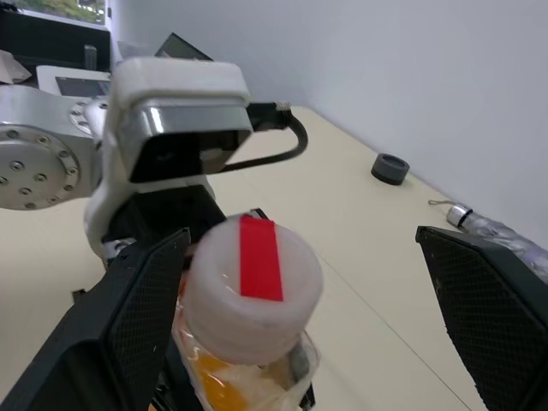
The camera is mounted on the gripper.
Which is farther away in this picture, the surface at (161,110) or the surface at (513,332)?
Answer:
The surface at (161,110)
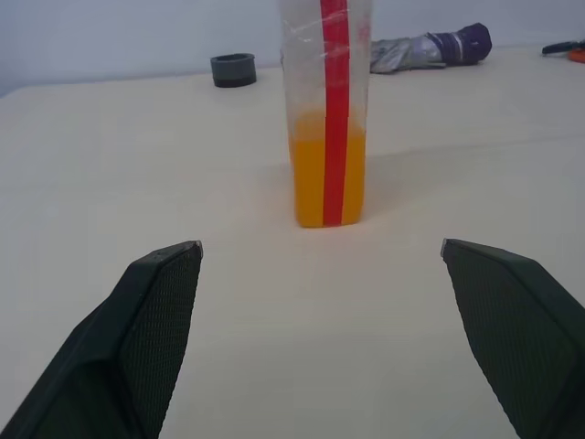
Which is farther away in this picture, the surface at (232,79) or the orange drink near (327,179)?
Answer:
The surface at (232,79)
